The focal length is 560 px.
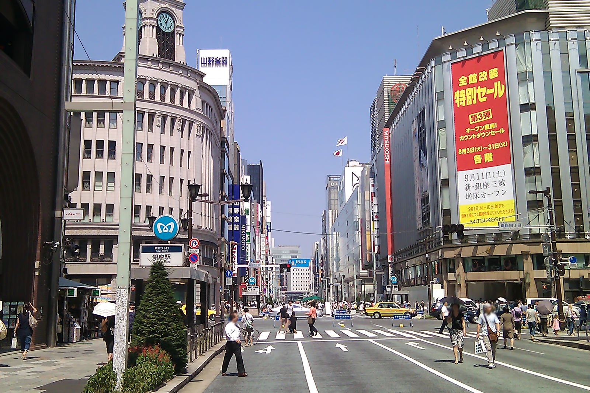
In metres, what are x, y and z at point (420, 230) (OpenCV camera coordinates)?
(16.46, 4.46, 73.81)

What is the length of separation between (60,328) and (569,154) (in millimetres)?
50835

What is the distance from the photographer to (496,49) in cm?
6031

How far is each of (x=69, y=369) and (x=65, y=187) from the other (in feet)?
46.3

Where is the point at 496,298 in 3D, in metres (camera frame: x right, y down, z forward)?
(21.79, 11.00, 60.69)

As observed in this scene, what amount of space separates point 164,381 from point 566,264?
49630mm

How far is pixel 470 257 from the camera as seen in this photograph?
61.2 metres

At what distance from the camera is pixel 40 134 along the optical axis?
23.6 metres

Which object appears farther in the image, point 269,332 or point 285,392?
point 269,332

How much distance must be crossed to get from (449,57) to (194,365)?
182ft

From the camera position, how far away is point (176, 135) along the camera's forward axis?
201 feet

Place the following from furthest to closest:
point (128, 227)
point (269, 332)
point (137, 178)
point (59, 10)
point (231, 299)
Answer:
point (137, 178), point (231, 299), point (269, 332), point (59, 10), point (128, 227)

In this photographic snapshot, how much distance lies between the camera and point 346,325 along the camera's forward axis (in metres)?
44.3

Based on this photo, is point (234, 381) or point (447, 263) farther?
point (447, 263)

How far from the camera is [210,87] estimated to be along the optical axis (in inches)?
2645

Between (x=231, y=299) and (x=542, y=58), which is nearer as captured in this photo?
(x=231, y=299)

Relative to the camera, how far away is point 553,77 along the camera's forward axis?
58.2 m

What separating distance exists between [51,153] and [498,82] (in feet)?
159

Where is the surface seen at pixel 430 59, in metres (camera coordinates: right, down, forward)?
(16.39, -16.50, 67.69)

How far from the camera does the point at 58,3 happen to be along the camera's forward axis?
25.5m

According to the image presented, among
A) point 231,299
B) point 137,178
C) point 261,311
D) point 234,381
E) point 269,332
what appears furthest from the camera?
point 261,311

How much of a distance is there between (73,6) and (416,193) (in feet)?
187

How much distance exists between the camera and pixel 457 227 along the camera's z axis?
108ft
